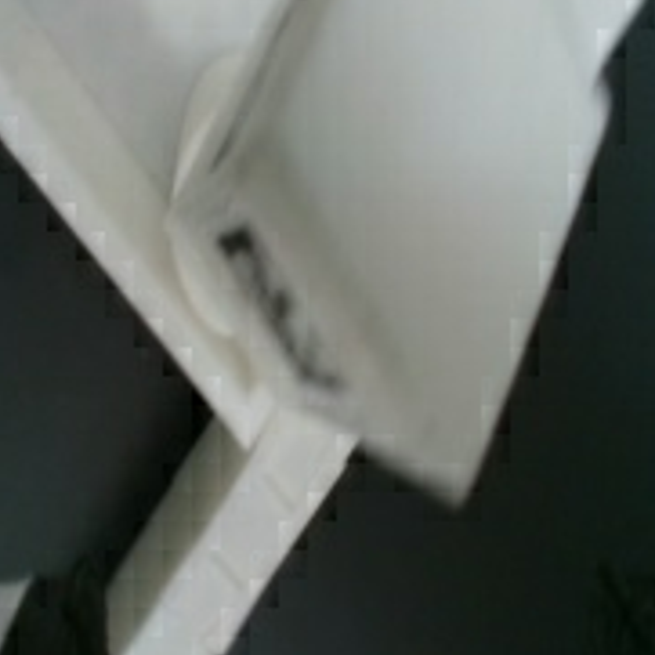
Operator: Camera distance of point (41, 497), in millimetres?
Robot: 182
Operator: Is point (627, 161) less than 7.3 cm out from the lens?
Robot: No
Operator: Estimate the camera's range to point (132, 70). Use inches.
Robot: 5.7
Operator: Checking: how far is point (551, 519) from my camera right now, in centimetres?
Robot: 21.5
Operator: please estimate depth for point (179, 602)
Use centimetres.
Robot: 16.2
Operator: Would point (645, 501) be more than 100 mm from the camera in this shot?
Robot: Yes
